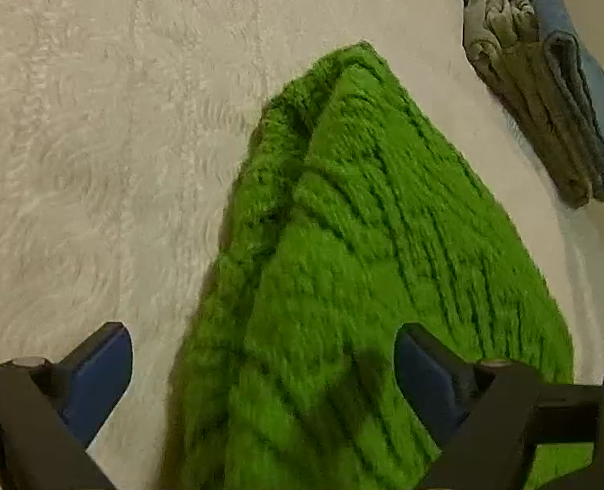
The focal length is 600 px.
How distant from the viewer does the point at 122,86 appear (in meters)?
0.201

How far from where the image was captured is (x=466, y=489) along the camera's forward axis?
2.70 inches

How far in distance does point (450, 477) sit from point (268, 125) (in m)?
0.196

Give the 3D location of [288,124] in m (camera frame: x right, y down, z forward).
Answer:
(-0.005, -0.050, 0.246)

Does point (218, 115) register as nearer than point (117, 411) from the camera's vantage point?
No

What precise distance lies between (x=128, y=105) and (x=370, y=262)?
0.324 ft

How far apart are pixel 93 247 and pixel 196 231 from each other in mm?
45

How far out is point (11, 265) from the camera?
145 mm

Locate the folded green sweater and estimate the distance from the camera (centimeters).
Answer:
[357, 256], 19.7 centimeters

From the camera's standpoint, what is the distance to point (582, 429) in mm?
94

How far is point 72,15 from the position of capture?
0.630 ft

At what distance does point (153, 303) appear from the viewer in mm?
180

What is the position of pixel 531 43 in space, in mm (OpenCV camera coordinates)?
(260, -222, 621)

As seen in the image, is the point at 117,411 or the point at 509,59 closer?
the point at 117,411

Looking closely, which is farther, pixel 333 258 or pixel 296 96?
pixel 296 96

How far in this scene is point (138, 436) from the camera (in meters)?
0.158

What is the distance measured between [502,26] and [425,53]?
0.626 feet

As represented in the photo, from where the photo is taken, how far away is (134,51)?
0.696 ft
